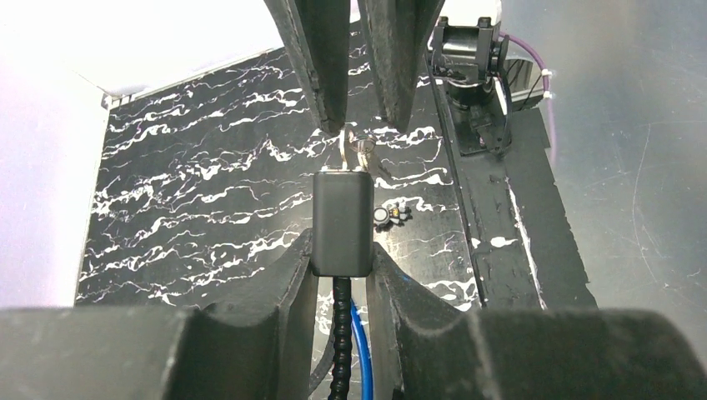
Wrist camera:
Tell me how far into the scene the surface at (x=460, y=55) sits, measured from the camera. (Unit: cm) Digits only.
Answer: 42.0
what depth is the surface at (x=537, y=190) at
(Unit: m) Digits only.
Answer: 0.466
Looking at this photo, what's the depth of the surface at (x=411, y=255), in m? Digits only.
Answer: 0.492
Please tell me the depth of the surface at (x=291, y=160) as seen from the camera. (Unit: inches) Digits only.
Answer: 23.9
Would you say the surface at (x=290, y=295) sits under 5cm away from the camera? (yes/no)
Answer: No.
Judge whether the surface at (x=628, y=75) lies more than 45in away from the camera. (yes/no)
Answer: No.
